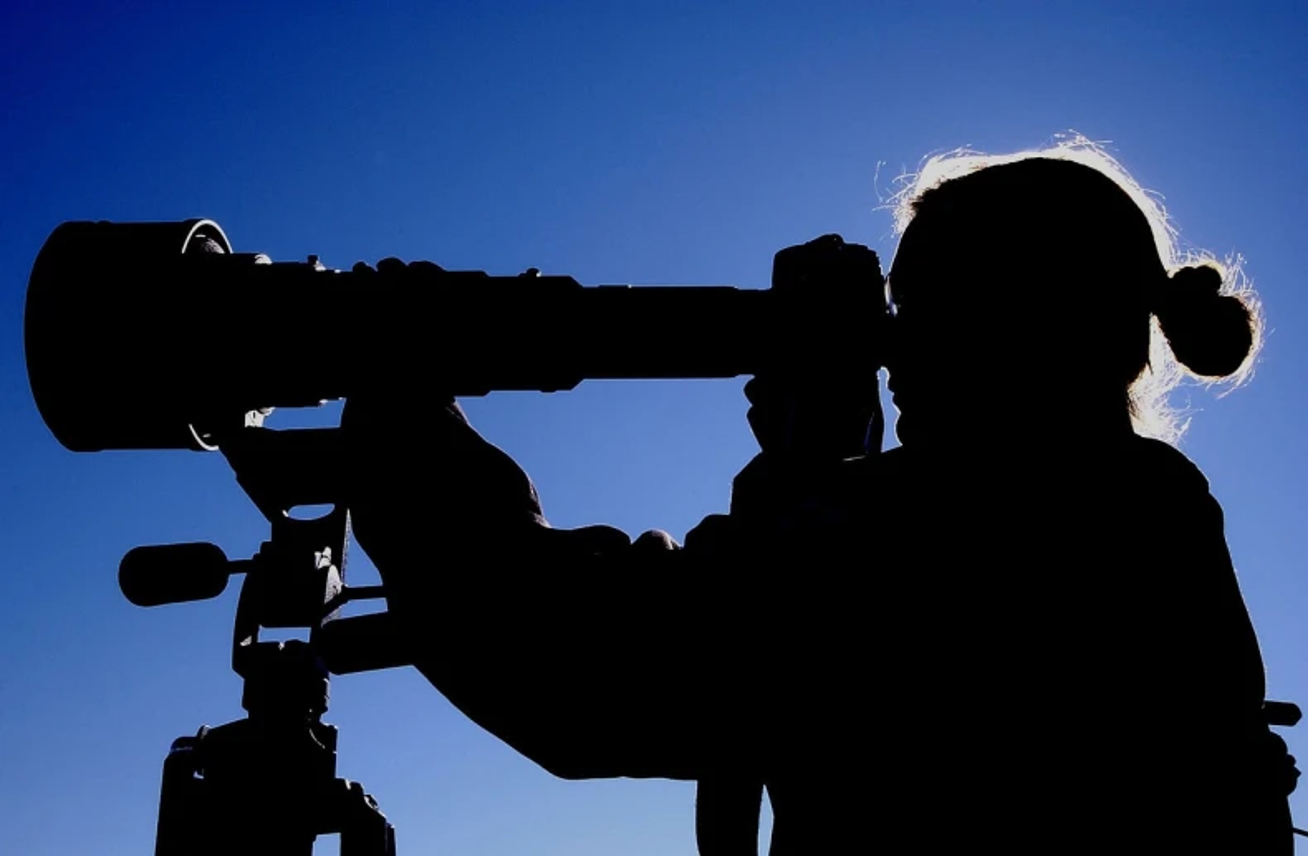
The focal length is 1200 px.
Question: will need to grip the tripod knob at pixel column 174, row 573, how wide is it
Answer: 4.2 centimeters

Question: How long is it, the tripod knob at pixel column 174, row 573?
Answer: 9.0 centimeters

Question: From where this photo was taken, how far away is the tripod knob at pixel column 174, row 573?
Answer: 88.3 centimeters

